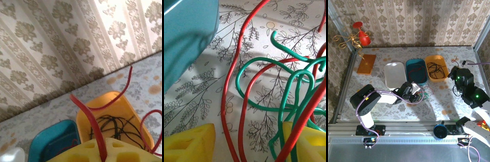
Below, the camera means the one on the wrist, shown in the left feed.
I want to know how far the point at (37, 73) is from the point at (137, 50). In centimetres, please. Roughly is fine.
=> 41 centimetres.
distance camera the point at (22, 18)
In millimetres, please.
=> 525 millimetres.
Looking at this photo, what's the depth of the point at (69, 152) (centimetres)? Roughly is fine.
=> 7 centimetres.
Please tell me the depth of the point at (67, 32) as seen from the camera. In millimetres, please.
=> 558 millimetres.
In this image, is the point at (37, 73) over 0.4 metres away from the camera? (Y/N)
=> Y.
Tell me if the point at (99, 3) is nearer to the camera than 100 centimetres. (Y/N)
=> Y.
